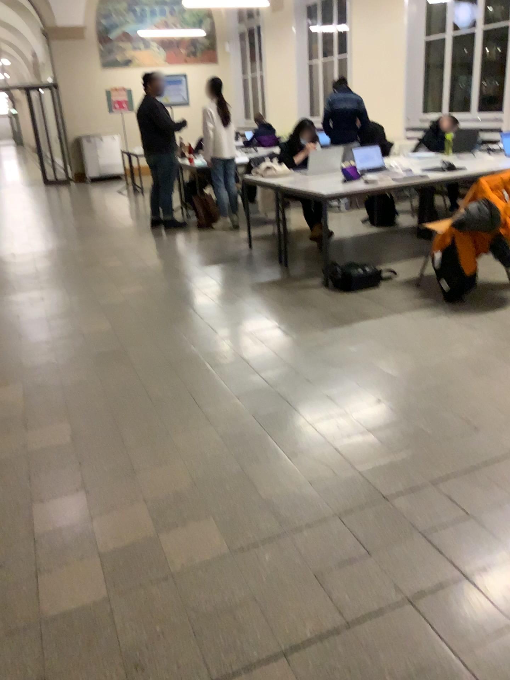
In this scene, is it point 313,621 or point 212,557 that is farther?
point 212,557

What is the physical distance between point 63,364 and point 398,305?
2.26 metres

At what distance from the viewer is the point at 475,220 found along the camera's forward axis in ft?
12.1

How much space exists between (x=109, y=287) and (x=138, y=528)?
10.5 ft

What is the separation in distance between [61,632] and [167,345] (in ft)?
6.90

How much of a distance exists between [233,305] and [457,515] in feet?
8.32

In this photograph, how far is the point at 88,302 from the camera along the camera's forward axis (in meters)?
4.53

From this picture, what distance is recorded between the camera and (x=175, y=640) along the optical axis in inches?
61.9

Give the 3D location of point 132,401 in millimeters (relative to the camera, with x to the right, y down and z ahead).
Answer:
(-623, 353, 2910)

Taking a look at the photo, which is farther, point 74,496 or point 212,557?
point 74,496

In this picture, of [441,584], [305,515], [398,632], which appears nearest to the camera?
[398,632]

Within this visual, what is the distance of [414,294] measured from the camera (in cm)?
415

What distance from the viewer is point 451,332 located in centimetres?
345

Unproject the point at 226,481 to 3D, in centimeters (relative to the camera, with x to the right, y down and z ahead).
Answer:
(-11, 58, 222)

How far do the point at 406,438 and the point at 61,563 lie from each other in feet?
4.69

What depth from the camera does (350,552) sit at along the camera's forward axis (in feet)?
5.99

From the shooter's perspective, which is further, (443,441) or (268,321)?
(268,321)

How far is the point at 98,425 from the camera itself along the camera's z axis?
2.71m

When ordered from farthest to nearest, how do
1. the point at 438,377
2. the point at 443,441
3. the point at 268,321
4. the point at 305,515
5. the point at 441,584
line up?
the point at 268,321, the point at 438,377, the point at 443,441, the point at 305,515, the point at 441,584

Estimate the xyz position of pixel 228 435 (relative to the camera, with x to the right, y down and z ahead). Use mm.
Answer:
(-113, 460, 2527)

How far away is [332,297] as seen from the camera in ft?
13.8

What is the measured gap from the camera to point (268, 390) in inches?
114

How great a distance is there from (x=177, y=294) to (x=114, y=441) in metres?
2.13
